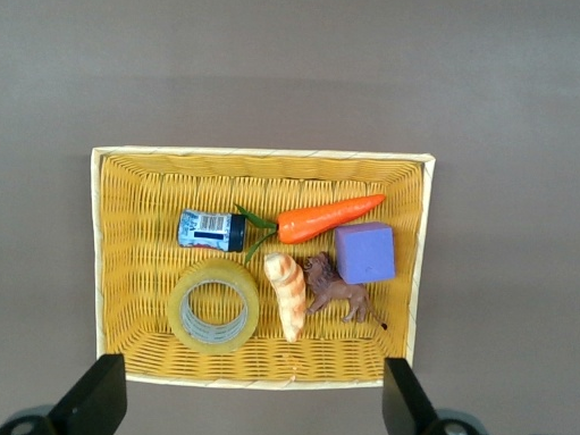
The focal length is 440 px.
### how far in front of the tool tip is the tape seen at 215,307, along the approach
393 mm

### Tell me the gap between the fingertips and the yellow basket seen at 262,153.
316 mm

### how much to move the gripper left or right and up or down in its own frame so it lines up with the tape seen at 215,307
left by 79 mm and down by 115 mm

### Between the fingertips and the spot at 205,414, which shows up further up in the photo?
the fingertips

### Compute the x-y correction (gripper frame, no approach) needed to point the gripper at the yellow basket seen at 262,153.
left by 12 mm and up by 81 mm

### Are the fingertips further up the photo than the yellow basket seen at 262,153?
no

